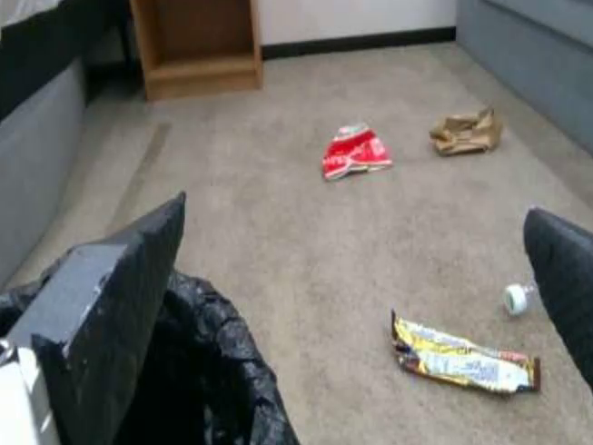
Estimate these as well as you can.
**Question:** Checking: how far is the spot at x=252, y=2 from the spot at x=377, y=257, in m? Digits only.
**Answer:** 0.945

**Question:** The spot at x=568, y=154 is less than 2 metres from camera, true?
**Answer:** Yes

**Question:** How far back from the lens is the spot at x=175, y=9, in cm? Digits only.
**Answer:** 170.5

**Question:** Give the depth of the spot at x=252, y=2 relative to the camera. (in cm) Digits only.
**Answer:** 146.9

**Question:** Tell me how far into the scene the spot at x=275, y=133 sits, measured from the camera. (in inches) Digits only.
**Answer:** 49.5

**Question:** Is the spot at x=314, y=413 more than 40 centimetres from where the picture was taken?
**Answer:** Yes

